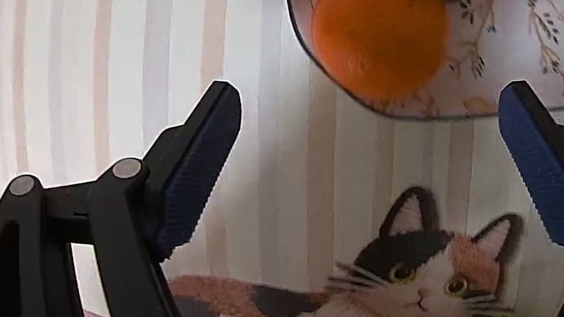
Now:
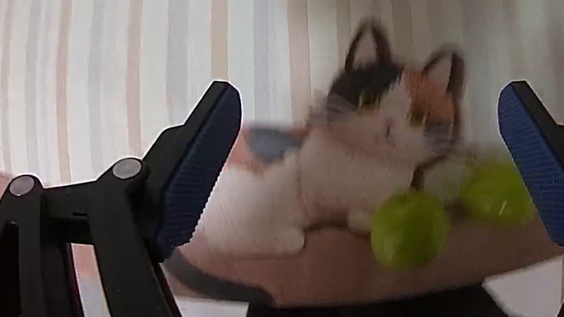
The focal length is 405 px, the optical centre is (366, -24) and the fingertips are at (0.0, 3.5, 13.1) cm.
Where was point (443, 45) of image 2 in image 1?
[503, 215]
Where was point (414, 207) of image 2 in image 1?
out of view
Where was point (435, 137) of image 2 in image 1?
[473, 300]
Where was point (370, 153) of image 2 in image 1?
out of view
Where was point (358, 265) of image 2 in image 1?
out of view
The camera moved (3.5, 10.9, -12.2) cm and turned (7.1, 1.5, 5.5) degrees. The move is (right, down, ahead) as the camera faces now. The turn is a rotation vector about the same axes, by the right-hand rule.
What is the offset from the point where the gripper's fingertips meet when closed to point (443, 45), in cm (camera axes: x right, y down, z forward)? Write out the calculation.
In image 1: (503, 215)
Lens distortion: too large to triangulate
Depth ≈ 31.9 cm
Right of the camera ≈ 6.2 cm
Down from the camera ≈ 5.6 cm
From the fingertips = (right, down, depth) - fingertips = (6.2, 5.6, 31.9) - (0.0, 3.5, 13.1) = (6.2, 2.1, 18.8) cm
Between the fingers? no
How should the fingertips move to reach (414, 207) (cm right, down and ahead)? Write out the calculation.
In image 1: out of view, so can't triangulate
Depth ≈ 24.2 cm
Right of the camera ≈ 3.3 cm
Down from the camera ≈ 15.8 cm
From the fingertips = (right, down, depth) - fingertips = (3.3, 15.8, 24.2) - (0.0, 3.5, 13.1) = (3.3, 12.3, 11.1) cm
Between the fingers? no
